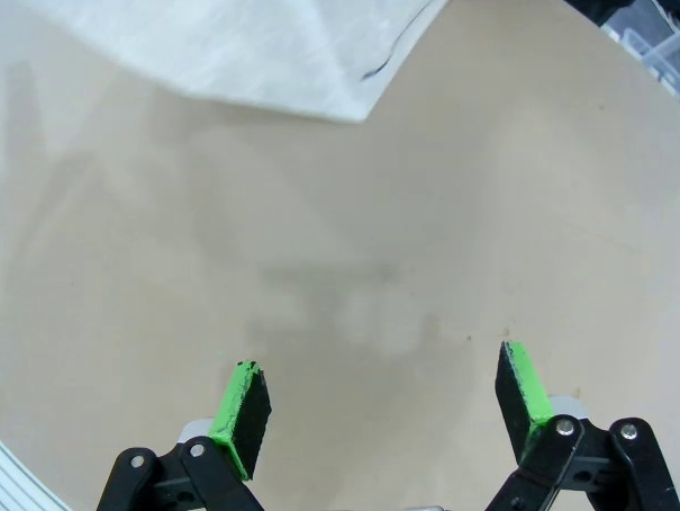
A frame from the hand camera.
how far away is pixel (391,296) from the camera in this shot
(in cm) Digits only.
25.4
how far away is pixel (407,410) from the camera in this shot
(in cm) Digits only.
24.6
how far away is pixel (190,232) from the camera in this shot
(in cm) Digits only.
25.0
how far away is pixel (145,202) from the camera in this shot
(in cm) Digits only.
25.0
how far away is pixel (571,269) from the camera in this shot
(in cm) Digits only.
26.6
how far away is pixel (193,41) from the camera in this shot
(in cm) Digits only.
26.6
